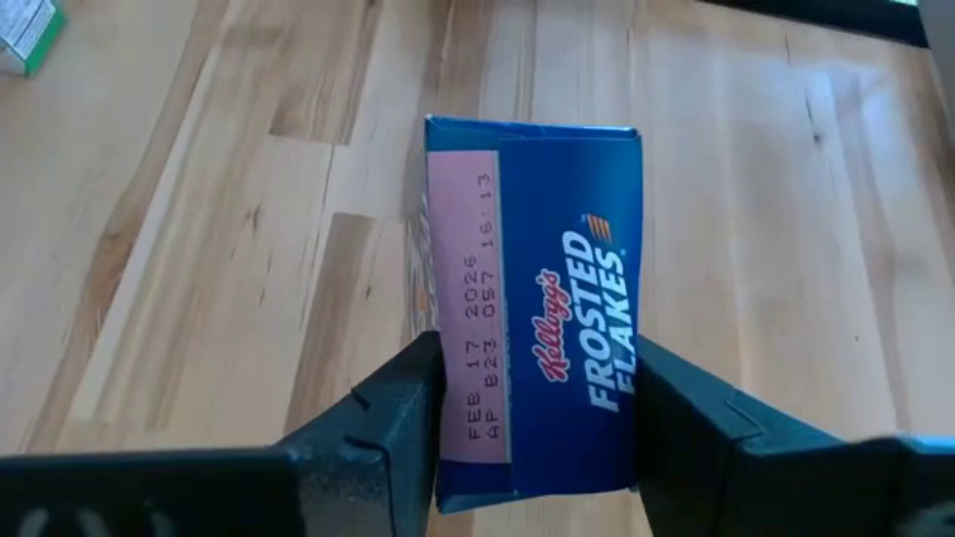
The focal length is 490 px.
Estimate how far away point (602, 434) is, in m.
0.085
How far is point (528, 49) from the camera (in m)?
0.308
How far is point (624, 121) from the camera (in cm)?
29.9
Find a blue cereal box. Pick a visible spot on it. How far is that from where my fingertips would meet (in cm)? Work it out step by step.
Where the fingertips would meet: pixel (534, 350), depth ~ 10.9 cm
Blue cereal box: pixel (539, 299), depth ~ 8.6 cm
Forward = object depth - fingertip depth = 8.6 - 10.9 = -2.3 cm
Right of the fingertips ~ -0.1 cm
Down from the fingertips ~ -1.3 cm
Straight-line distance = sqrt(forward**2 + right**2 + down**2) = sqrt((-2.3)**2 + (-0.1)**2 + (-1.3)**2) = 2.6 cm
